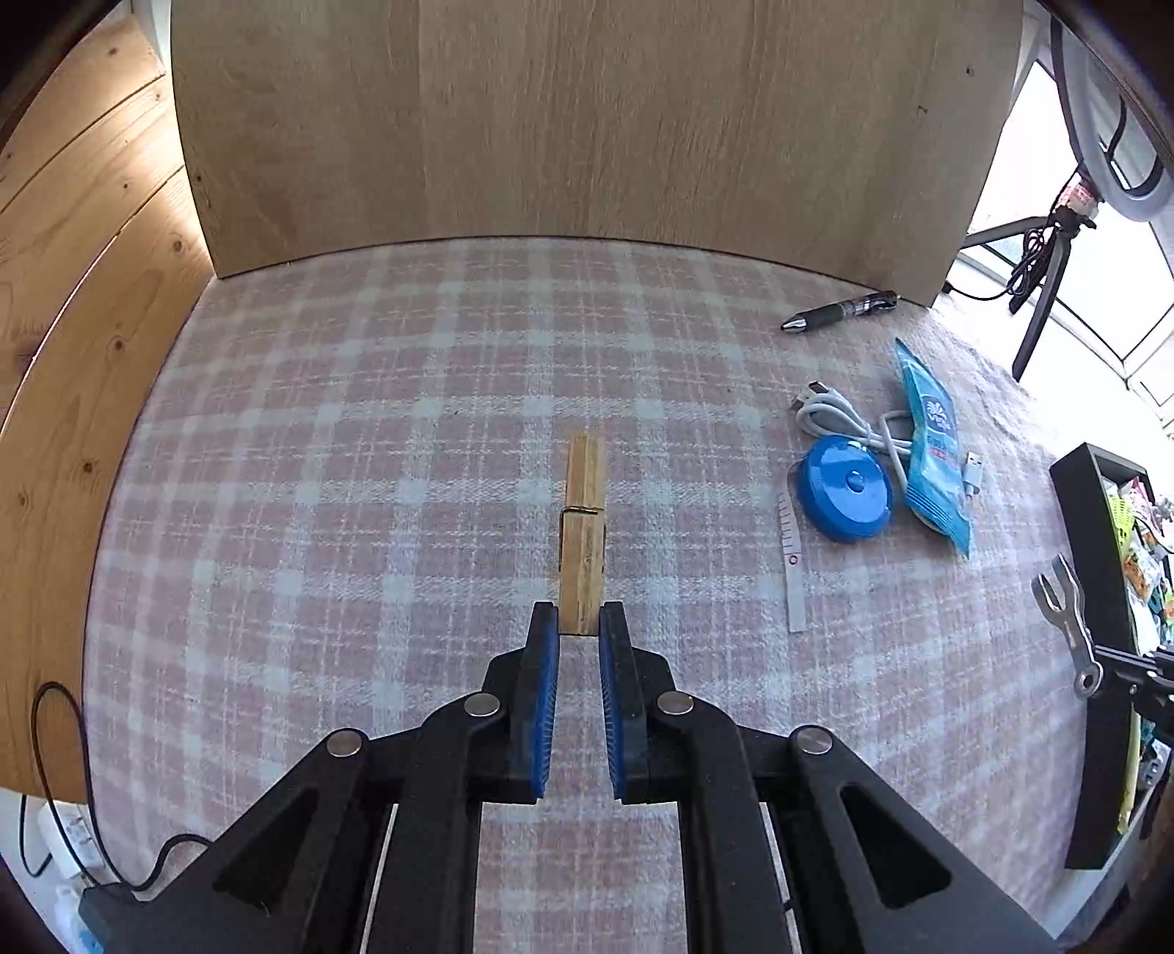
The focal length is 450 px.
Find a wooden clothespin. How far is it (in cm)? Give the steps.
Pixel: (584, 529)
Endpoints: (560, 533), (605, 534)
Size in the image = sqrt((605 - 560)^2 + (534 - 533)^2) = 45 px
Physical size ≈ 1.3 cm
Depth = focal length * physical size / size in the image = 450 * 1.3 / 45 = 13.0 cm
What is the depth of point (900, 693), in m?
0.148
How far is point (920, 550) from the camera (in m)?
0.177
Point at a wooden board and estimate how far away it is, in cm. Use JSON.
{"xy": [588, 125], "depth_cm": 20.3}
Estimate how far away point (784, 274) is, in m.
0.250
